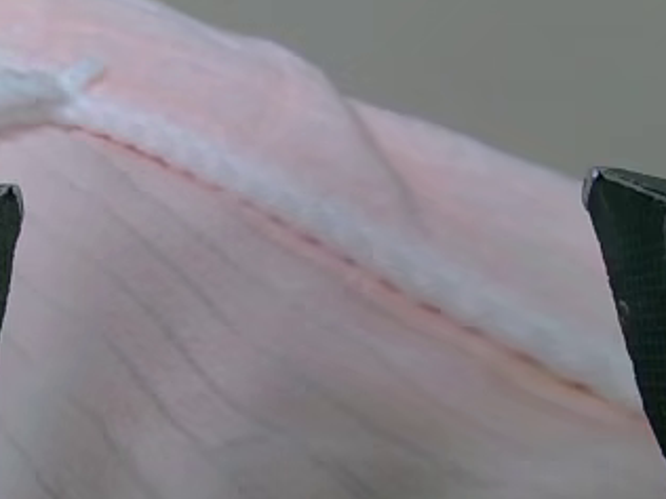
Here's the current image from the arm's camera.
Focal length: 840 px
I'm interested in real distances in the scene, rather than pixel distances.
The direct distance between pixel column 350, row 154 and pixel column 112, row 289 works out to 65 millimeters.
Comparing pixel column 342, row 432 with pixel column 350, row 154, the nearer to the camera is pixel column 342, row 432.
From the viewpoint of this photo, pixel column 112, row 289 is 179 millimeters away.
